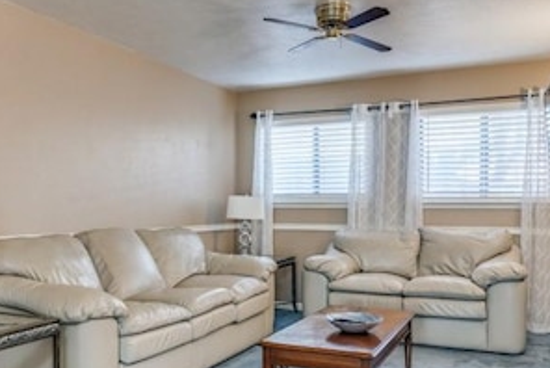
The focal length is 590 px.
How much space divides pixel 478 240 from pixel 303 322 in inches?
89.2

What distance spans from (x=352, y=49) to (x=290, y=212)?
2054 millimetres

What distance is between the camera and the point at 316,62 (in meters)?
5.39

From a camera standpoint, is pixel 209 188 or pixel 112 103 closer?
pixel 112 103

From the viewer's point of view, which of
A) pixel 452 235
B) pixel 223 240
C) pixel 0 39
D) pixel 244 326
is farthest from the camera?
pixel 223 240

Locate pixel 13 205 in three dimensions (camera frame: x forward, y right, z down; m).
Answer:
(3.76, -1.72, 0.14)

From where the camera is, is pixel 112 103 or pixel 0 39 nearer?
pixel 0 39

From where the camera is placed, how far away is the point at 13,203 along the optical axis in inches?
148

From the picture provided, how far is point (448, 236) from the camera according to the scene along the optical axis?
5305 mm

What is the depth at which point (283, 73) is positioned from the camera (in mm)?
5804

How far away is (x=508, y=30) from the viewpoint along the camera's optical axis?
4.58 meters

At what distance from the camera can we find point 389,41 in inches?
188

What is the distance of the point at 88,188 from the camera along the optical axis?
441 centimetres

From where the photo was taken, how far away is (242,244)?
20.0 feet

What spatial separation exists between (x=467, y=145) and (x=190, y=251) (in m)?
2.80

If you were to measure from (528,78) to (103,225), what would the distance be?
393cm

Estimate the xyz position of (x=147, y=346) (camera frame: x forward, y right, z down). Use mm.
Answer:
(3191, -709, 901)

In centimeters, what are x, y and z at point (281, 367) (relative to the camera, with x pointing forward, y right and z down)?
(306, 3, 96)

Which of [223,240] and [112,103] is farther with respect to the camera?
[223,240]

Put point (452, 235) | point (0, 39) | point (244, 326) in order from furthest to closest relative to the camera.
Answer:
point (452, 235) → point (244, 326) → point (0, 39)

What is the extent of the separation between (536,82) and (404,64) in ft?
3.79

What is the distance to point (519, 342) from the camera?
4534 mm

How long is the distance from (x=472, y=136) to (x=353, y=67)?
1280mm
